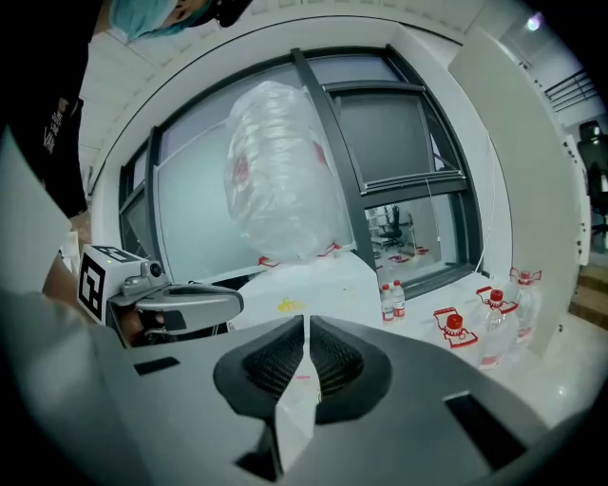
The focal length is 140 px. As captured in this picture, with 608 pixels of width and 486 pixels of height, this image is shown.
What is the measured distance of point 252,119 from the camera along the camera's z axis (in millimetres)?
227

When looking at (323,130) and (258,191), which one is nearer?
(258,191)

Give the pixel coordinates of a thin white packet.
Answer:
(294, 410)

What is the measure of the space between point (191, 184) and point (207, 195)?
0.671ft

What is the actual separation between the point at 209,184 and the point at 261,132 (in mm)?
902

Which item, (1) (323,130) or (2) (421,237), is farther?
(2) (421,237)

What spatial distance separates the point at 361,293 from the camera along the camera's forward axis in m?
0.22

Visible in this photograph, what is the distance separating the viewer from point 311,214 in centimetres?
23.1

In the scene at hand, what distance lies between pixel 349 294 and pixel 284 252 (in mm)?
134

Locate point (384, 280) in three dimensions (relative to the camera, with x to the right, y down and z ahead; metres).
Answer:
(0.614, 0.294, 1.064)

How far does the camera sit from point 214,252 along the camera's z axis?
907 millimetres

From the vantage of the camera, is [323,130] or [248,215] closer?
[248,215]

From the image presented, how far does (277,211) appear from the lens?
0.22m

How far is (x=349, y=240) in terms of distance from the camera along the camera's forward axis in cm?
79.4

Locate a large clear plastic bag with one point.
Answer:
(280, 171)

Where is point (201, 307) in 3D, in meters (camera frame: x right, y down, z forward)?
(-0.098, 0.058, 0.107)

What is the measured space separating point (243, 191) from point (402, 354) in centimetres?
28.8

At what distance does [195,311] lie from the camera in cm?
10.3

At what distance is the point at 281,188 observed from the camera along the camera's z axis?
8.59 inches
